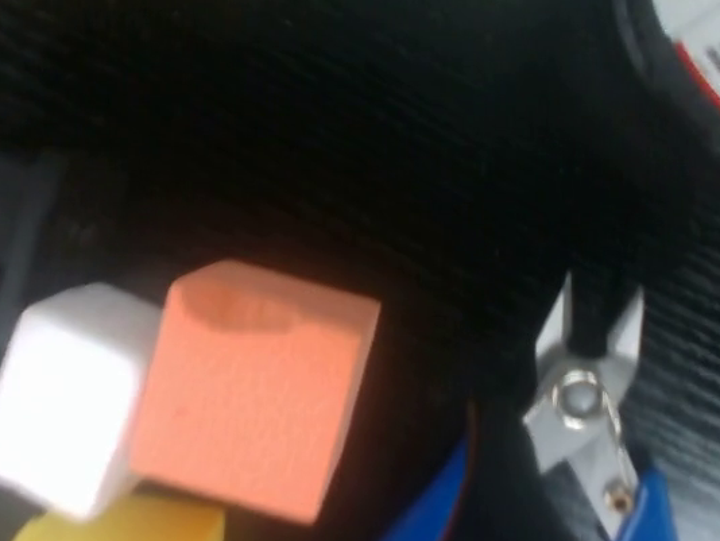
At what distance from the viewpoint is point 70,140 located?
0.172 metres

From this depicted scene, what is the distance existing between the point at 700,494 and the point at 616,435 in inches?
0.93

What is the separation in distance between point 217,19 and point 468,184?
2.40 inches

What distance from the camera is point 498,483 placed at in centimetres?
16.7

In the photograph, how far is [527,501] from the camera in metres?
0.166

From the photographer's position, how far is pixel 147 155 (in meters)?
0.170

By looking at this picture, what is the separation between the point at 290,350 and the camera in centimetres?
13.4

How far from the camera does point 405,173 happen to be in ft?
0.541

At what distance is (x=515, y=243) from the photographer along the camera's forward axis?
0.534 feet

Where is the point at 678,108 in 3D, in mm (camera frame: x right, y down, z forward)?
(56, -29, 146)

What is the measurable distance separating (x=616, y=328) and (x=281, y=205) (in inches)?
2.82

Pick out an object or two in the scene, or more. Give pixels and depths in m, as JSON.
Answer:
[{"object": "orange block", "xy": [251, 390], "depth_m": 0.135}]

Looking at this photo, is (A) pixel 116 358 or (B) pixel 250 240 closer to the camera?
(A) pixel 116 358

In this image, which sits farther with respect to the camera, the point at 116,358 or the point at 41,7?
the point at 41,7

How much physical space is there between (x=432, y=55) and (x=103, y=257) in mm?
80

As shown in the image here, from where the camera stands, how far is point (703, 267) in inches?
6.26

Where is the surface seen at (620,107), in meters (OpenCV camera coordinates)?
(0.050, -0.031, 0.159)
